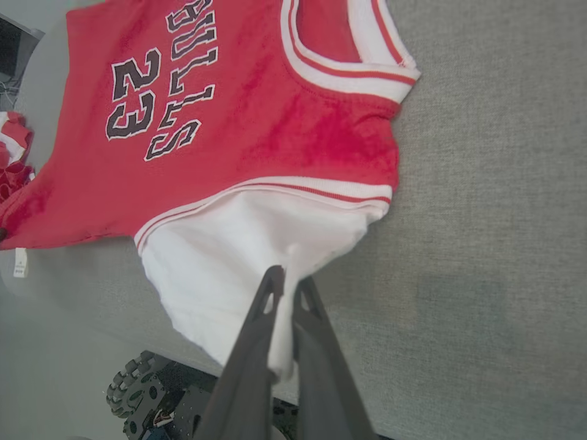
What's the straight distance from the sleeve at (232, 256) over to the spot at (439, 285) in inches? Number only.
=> 4.3
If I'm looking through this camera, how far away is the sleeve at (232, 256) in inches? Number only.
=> 5.6
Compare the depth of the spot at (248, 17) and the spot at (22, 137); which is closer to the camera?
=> spot at (248, 17)
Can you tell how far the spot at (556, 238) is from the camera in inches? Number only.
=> 5.5
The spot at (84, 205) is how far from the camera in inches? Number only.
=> 11.7
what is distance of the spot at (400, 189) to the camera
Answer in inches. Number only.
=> 6.8
